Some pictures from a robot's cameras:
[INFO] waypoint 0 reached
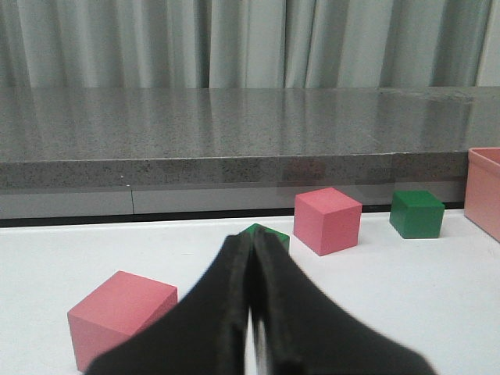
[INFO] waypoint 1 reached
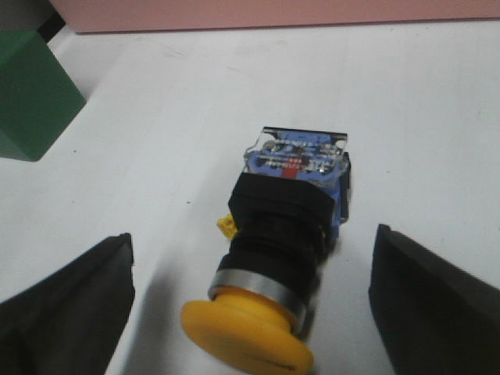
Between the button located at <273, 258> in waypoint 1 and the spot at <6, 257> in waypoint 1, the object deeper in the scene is the spot at <6, 257> in waypoint 1.
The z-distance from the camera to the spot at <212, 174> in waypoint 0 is 527 millimeters.
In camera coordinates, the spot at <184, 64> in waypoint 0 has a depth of 1073 millimeters.
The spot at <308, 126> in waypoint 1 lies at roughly 179 millimeters from the camera.
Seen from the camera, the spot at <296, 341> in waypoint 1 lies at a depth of 95 millimeters.
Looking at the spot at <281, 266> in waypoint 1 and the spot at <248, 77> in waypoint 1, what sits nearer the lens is the spot at <281, 266> in waypoint 1.
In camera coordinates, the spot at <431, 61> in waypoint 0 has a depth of 1164 millimeters.
